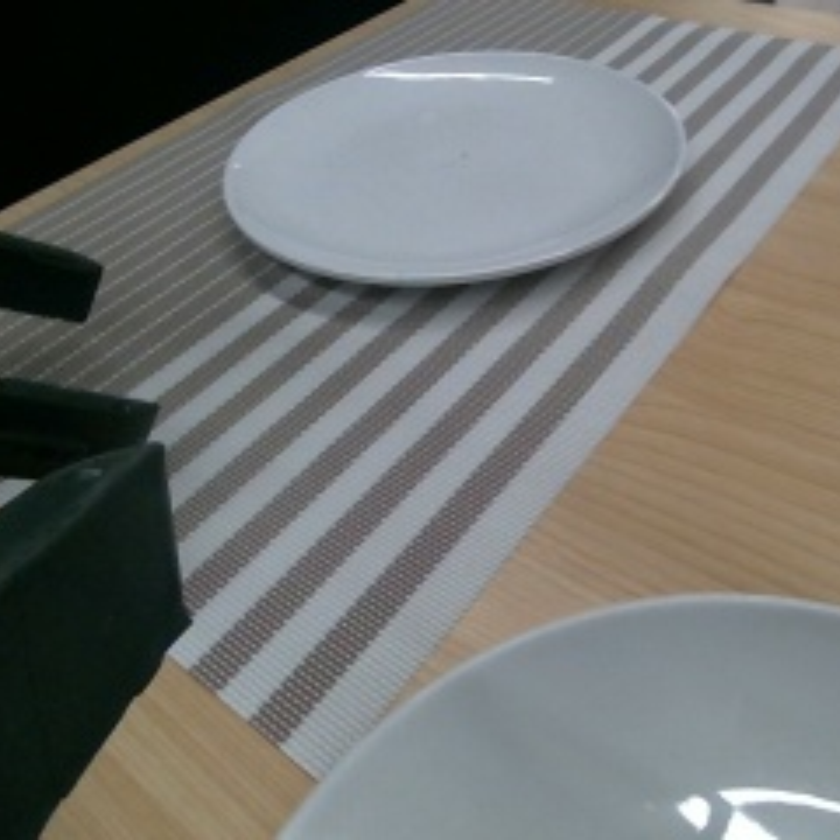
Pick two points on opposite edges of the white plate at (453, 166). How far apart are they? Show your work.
Real span: about 19.5 cm
Opposite edges: (224, 187), (685, 149)
Apparent span = sqrt((685 - 224)^2 + (187 - 149)^2) = 463 px
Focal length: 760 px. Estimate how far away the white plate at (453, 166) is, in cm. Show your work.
Distance = focal length * real span / apparent span = 760 * 19.5 / 463 = 32.0 cm
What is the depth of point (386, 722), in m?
0.155
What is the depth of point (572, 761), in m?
0.159
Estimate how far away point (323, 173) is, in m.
0.352
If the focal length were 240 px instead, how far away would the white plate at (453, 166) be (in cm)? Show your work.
Distance = focal length * real span / apparent span = 240 * 19.5 / 463 = 10.1 cm
